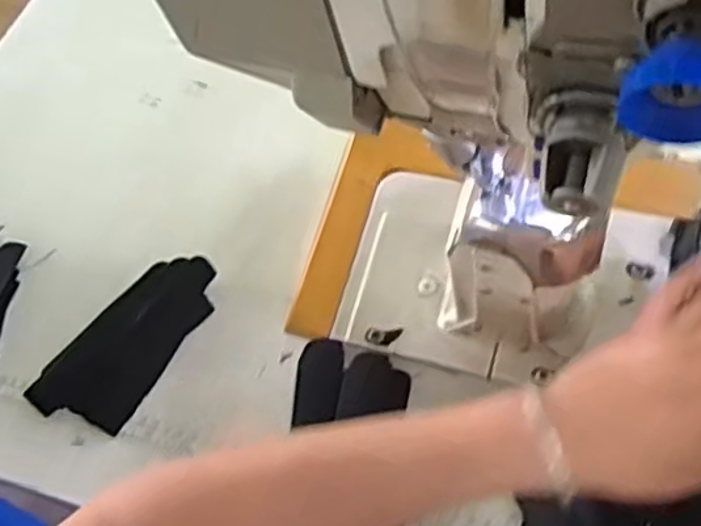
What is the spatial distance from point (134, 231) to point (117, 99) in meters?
0.139

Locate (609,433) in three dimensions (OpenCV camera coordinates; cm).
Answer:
(12.0, 7.9, 35.4)

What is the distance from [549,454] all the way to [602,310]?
15.9cm

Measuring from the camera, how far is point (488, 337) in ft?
1.624

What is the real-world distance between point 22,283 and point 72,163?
0.358 ft

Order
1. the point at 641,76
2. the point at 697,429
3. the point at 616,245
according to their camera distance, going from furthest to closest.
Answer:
the point at 616,245, the point at 697,429, the point at 641,76

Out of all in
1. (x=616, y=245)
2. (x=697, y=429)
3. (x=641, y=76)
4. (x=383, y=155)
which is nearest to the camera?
(x=641, y=76)

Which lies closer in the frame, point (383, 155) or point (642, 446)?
point (642, 446)

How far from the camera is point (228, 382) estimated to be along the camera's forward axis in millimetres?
529

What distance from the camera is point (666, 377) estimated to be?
358mm

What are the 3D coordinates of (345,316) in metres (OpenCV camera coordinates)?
(-0.004, 0.037, 0.532)

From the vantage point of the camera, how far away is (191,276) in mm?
553

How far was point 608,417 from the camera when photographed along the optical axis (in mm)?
356

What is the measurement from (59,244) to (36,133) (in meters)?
0.110

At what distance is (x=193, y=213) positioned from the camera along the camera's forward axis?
23.87 inches

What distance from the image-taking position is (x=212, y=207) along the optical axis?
61.0cm

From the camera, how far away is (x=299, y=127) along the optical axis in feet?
2.100

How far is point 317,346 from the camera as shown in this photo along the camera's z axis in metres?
0.527

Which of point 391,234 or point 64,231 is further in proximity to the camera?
point 64,231

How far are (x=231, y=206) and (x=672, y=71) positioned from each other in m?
0.486

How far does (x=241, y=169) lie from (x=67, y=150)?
0.147 m

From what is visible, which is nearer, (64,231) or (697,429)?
(697,429)

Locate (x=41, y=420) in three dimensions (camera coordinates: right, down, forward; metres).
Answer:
(-0.213, 0.108, 0.531)
